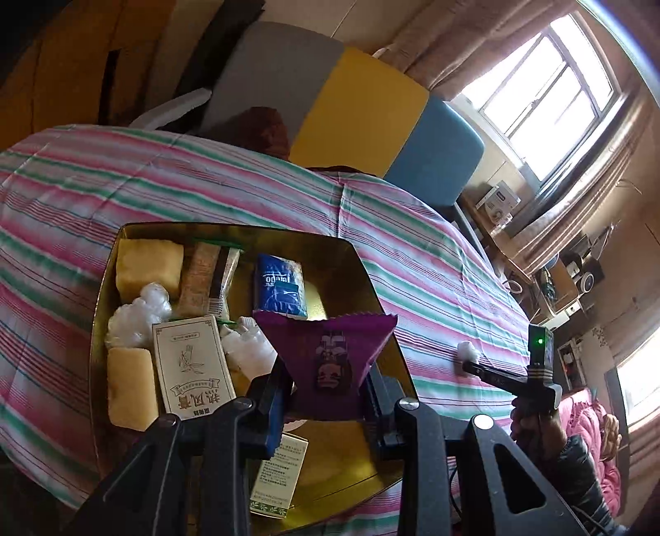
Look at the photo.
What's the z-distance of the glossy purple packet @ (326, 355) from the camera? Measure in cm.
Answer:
8.9 cm.
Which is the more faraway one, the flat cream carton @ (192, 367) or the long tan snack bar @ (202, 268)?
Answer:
The long tan snack bar is farther.
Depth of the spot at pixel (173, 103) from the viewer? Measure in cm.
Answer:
49.7 cm from the camera.
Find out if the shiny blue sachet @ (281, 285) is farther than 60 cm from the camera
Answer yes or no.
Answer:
No
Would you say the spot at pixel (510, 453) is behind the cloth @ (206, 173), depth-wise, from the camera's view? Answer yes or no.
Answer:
No
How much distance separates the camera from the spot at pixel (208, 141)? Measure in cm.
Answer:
Around 39.2 cm.
